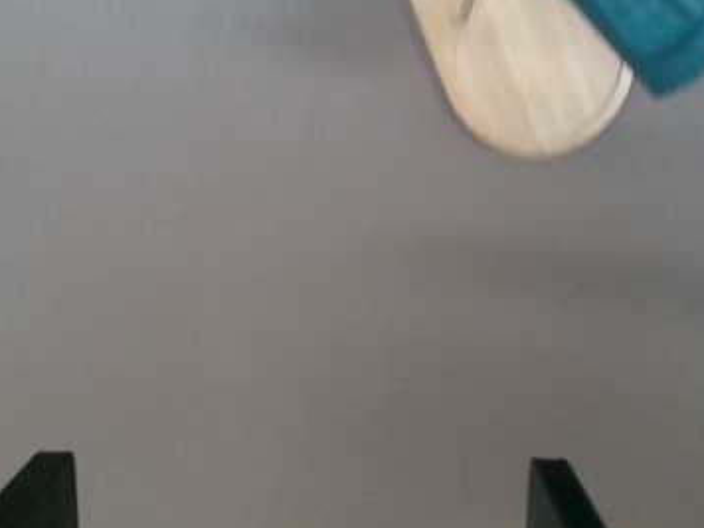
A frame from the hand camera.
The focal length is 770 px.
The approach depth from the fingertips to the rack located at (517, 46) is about 0.390 meters.
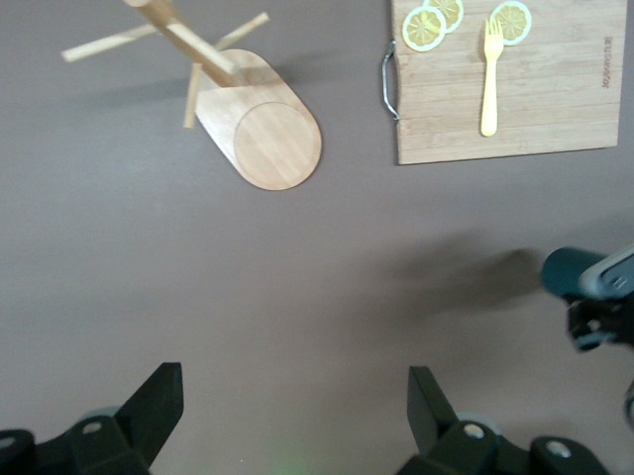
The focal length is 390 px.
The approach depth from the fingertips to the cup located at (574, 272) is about 0.276 meters.
